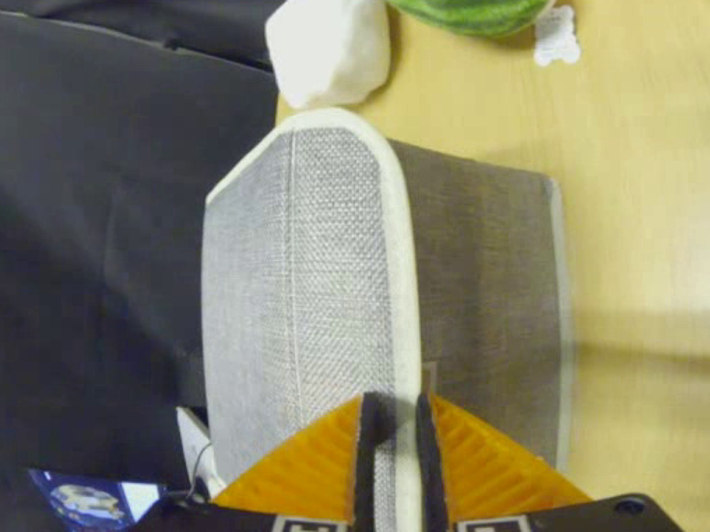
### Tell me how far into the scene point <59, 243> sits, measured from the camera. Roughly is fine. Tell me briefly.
85 cm or so.

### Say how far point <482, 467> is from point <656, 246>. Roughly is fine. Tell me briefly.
That's roughly 20 cm.

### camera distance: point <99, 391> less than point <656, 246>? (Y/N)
N.

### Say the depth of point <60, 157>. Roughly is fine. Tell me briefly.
It's roughly 80 cm from the lens.

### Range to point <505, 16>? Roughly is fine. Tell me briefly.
I'd say 23 cm.

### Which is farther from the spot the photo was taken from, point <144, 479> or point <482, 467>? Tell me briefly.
Farther: point <144, 479>

